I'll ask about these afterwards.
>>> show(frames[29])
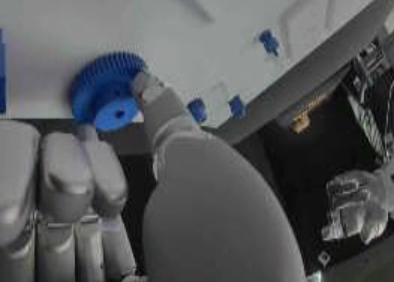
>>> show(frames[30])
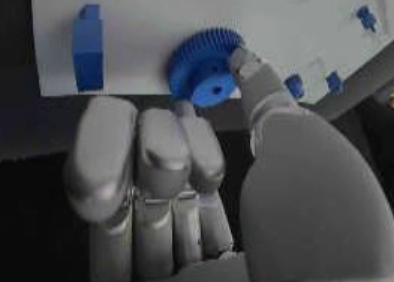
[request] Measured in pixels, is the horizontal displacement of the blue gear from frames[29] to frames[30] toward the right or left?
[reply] right
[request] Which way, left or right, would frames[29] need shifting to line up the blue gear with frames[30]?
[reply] right
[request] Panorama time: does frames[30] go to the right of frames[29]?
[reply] no
